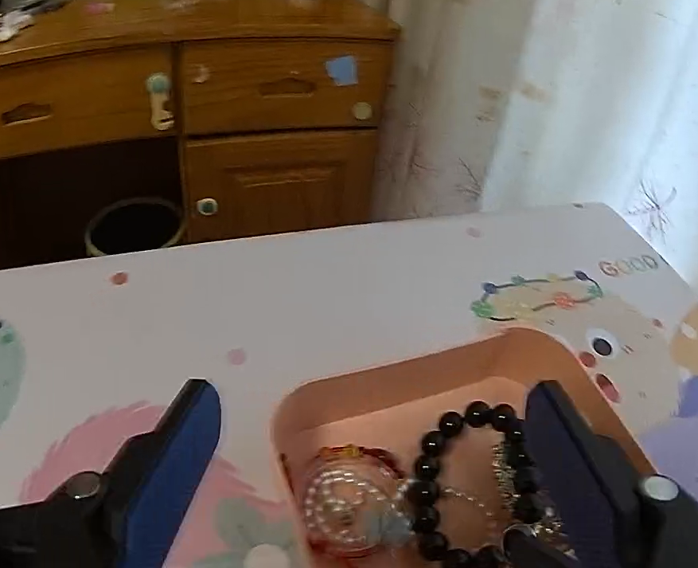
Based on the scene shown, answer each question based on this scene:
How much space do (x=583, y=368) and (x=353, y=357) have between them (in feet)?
0.46

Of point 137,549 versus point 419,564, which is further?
point 419,564

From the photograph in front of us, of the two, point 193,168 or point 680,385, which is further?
point 193,168

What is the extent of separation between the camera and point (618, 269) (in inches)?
15.96

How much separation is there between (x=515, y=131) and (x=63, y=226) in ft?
3.48

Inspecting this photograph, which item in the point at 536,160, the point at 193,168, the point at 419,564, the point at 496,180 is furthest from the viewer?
the point at 193,168

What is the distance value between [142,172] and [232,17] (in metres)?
0.51

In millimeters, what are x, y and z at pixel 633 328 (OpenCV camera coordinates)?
(231, 39, 350)

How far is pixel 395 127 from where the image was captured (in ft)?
2.61

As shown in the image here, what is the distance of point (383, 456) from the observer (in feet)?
0.80

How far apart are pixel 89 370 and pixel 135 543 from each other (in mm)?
239

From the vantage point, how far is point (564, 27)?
40.7cm

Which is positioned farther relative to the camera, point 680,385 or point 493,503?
point 680,385

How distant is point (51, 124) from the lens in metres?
0.61

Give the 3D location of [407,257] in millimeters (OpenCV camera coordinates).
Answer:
(46, -21, 384)

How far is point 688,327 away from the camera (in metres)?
0.36

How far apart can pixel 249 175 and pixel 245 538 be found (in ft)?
2.18

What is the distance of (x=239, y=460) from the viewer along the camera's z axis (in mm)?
245

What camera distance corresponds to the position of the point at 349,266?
369mm

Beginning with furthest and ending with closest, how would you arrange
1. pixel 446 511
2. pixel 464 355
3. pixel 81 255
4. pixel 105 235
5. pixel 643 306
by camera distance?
pixel 81 255
pixel 105 235
pixel 643 306
pixel 464 355
pixel 446 511

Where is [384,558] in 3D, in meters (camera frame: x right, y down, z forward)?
(0.016, 0.134, 0.212)

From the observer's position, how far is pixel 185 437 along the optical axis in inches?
3.71

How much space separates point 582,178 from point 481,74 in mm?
190
